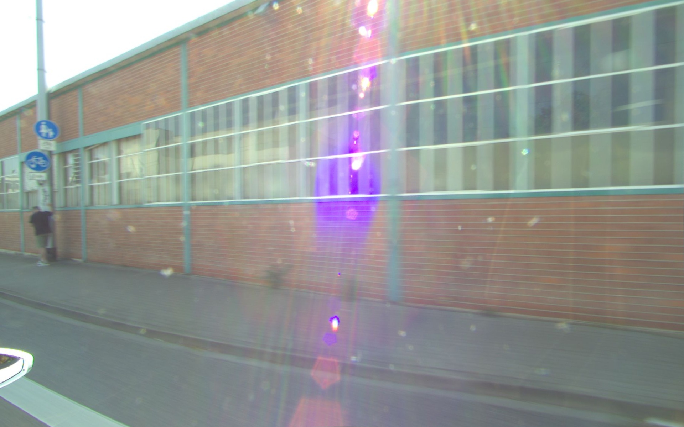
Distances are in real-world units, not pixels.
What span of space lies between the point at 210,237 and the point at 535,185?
611 centimetres

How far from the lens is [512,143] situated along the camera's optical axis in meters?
4.55

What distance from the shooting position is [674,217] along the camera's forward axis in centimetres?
386

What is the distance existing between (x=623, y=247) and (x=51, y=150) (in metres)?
14.1

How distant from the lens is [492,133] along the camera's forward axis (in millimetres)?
5113

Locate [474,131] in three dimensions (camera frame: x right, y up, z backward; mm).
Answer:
(1980, 1276, -5231)

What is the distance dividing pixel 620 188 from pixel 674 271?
103 cm

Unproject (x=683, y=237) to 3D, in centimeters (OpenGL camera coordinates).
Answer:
(373, -19, -383)

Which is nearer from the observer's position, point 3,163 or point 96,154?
point 96,154

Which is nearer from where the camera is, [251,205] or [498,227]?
[498,227]

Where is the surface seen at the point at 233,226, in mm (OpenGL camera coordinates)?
(-2196, -122, -7069)

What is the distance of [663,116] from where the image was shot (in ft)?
13.7

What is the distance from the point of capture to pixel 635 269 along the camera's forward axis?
400 cm

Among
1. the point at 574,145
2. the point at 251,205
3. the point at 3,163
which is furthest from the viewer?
the point at 3,163

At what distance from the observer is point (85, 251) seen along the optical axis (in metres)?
10.5

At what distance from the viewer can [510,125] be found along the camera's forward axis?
5.02 metres

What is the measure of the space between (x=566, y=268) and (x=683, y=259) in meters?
1.10

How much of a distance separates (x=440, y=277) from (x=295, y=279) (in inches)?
102

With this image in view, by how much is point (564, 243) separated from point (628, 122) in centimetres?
165

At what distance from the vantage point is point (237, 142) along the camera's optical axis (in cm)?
806

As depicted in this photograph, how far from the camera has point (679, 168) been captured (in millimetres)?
3974

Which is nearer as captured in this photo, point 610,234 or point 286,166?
point 610,234

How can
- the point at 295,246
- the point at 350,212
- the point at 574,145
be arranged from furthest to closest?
the point at 295,246 > the point at 350,212 > the point at 574,145
